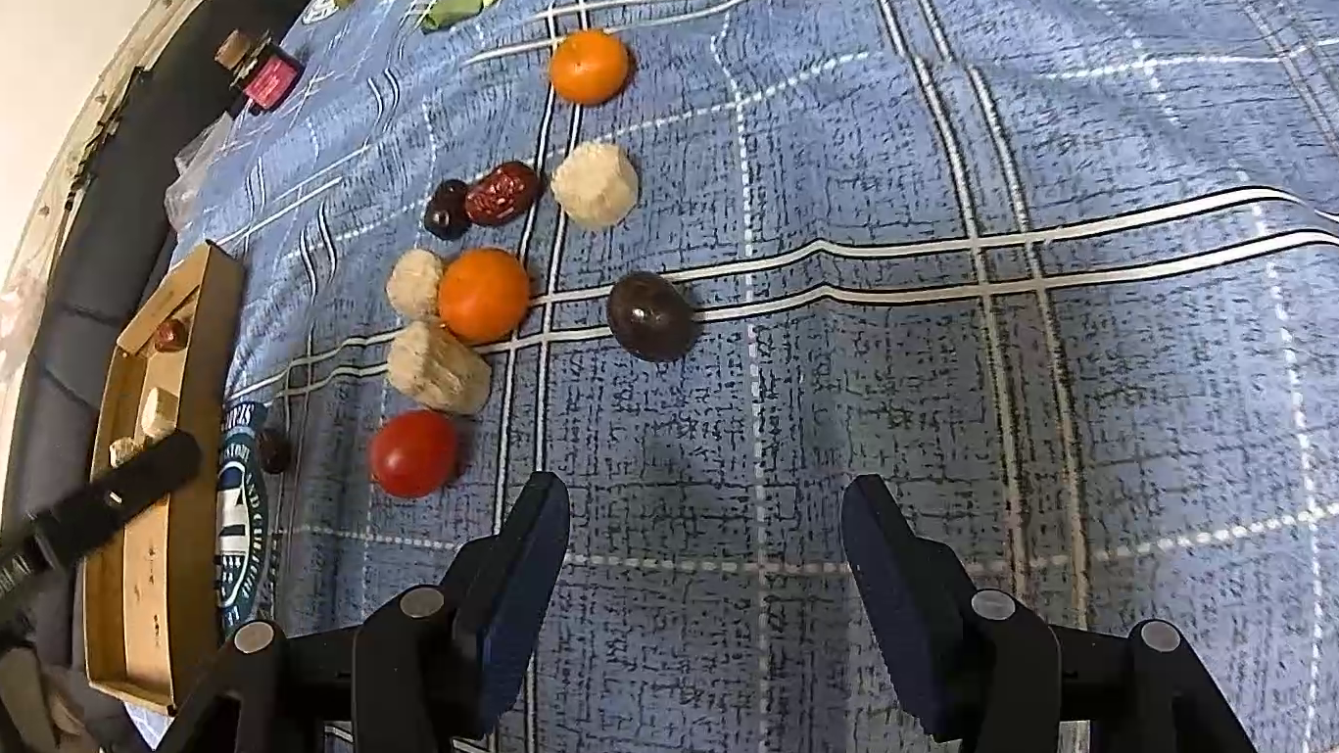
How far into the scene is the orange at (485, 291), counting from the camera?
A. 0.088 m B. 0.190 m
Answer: B.
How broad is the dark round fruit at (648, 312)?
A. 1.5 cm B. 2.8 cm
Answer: B.
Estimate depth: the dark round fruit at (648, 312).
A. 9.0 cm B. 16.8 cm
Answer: B.
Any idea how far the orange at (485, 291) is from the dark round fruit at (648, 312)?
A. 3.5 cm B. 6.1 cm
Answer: B.
